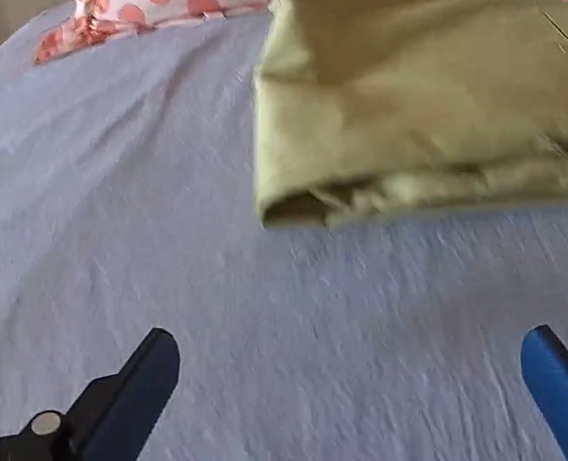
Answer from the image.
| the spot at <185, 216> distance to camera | 0.195 m |
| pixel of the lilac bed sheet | <284, 319> |
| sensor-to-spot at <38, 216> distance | 0.207 m |
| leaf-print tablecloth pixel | not in the image |
